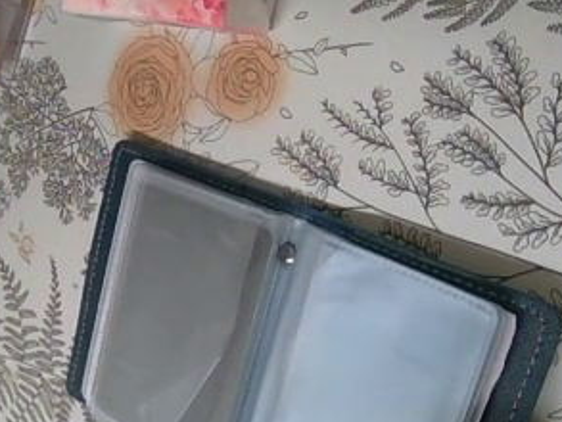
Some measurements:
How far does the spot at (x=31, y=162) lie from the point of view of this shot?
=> 30.3 cm
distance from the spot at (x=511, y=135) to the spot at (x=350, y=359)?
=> 7.2 cm
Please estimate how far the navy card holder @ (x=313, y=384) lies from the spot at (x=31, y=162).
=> 15.8 cm
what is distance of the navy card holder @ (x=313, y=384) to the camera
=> 21.8 cm
